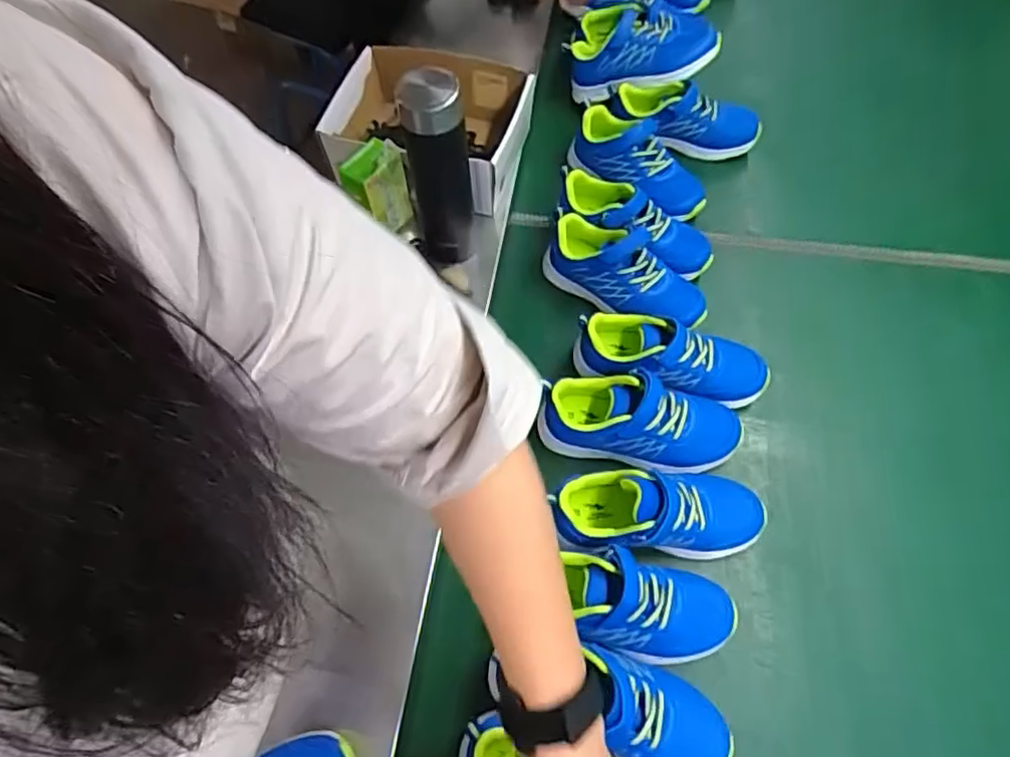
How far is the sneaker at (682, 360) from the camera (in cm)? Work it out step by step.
Edges: (577, 336), (770, 379)
Physical size parallel to the image plane ≈ 21.3 cm
Size in pixels = √((770 − 577)² + (379 − 336)²) = 198 px
Focal length ≈ 620 px
Distance from the camera = focal length × physical size / size in pixels = 620 × 21.3 / 198 = 66.7 cm
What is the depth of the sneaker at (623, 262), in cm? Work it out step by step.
Edges: (541, 261), (706, 300)
Physical size parallel to the image plane ≈ 19.7 cm
Size in pixels = √((706 − 541)² + (300 − 261)²) = 170 px
Distance from the camera = focal length × physical size / size in pixels = 620 × 19.7 / 170 = 71.8 cm
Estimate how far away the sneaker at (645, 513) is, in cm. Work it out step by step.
Edges: (551, 506), (766, 520)
Physical size parallel to the image plane ≈ 20.6 cm
Size in pixels = √((766 − 551)² + (520 − 506)²) = 215 px
Distance from the camera = focal length × physical size / size in pixels = 620 × 20.6 / 215 = 59.4 cm
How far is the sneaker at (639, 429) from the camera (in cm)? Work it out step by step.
Edges: (540, 405), (742, 437)
Physical size parallel to the image plane ≈ 20.9 cm
Size in pixels = √((742 − 540)² + (437 − 405)²) = 205 px
Distance from the camera = focal length × physical size / size in pixels = 620 × 20.9 / 205 = 63.2 cm
